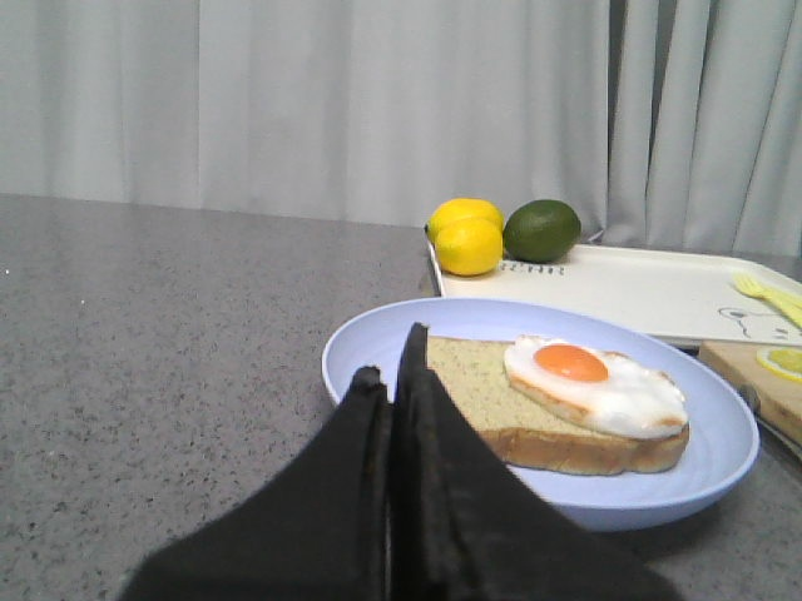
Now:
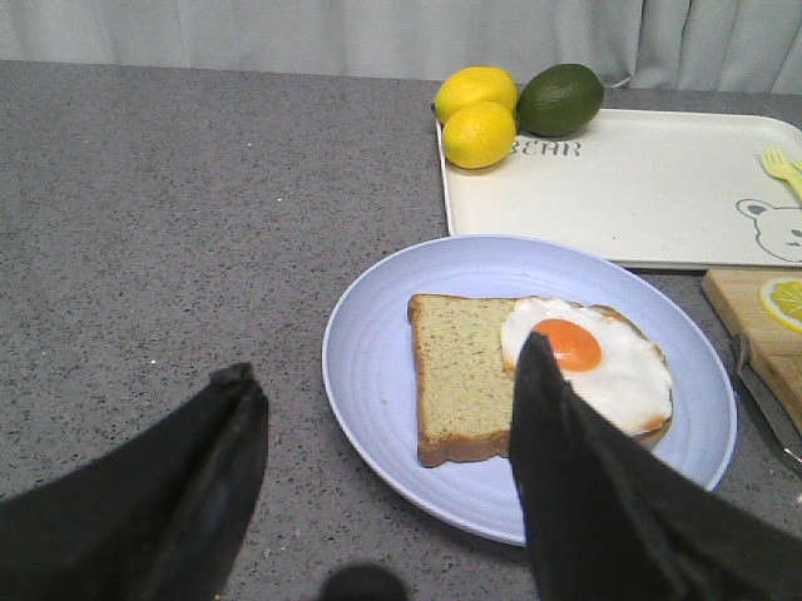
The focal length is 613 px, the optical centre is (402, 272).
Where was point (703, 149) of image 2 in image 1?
[679, 276]
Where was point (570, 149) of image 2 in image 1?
[555, 270]
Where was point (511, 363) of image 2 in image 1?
[518, 377]
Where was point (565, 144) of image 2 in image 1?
[550, 267]
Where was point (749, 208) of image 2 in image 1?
[731, 313]
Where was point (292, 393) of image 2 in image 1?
[285, 415]
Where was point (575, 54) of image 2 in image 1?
hidden
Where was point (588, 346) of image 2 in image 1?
[594, 365]
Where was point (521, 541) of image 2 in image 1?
hidden
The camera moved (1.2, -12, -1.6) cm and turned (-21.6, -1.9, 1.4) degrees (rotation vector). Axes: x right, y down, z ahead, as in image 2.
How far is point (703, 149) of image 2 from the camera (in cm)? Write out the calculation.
Same point in image 1: (679, 276)
Lens distortion: small
With the camera's turn undone = (679, 276) rotated by (21.6, 1.9, -1.4) degrees = (723, 24)
Disparity in y = 24 - 149 = -125 px
Pixels from centre = 24 - 272 = -248 px
Depth = (focal length · move down - pixels from centre · move ahead) / disparity = (613 · (-12) - (-248) · (-1.6)) / (-125) = (-7356 - 396.8) / (-125) = -7752.8 / (-125) = 62.0 cm
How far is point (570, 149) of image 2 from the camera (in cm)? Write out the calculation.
Same point in image 1: (555, 270)
Lens distortion: small
With the camera's turn undone = (555, 270) rotated by (21.6, 1.9, -1.4) degrees = (587, 21)
Disparity in y = 21 - 149 = -128 px
Pixels from centre = 21 - 272 = -251 px
Depth = (focal length · move down - pixels from centre · move ahead) / disparity = (613 · (-12) - (-251) · (-1.6)) / (-128) = (-7356 - 401.6) / (-128) = -7757.6 / (-128) = 60.6 cm
